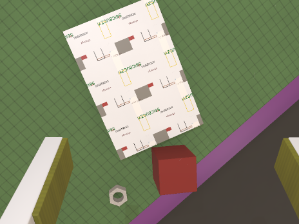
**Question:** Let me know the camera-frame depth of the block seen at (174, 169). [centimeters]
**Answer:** Approximately 39.1 centimeters.

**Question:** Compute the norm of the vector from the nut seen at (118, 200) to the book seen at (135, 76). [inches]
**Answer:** Approximately 7.5 inches.

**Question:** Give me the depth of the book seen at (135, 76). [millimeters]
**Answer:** Approximately 417 millimeters.

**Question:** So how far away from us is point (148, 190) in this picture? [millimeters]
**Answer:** Approximately 460 millimeters.

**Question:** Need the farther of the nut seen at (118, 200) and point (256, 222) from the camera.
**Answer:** Point (256, 222).

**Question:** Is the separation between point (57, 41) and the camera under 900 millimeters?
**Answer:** Yes.

